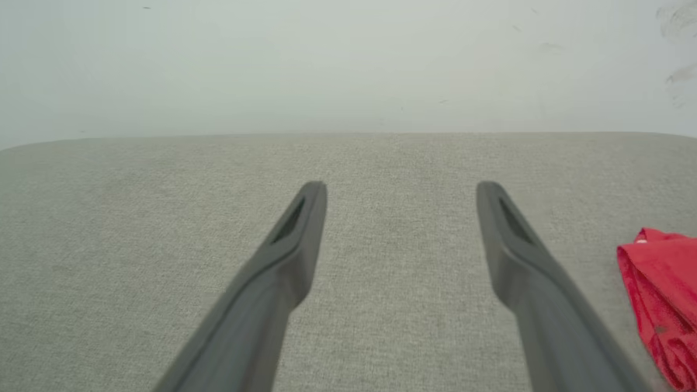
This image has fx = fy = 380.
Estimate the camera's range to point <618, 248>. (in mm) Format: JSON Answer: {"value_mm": 260}
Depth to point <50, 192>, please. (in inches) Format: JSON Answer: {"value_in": 19}
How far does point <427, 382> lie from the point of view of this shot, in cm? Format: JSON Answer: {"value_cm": 22}
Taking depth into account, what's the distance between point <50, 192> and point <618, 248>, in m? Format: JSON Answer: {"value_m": 0.59}
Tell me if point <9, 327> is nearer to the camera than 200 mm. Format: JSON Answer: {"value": false}
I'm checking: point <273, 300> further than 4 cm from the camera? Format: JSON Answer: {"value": true}
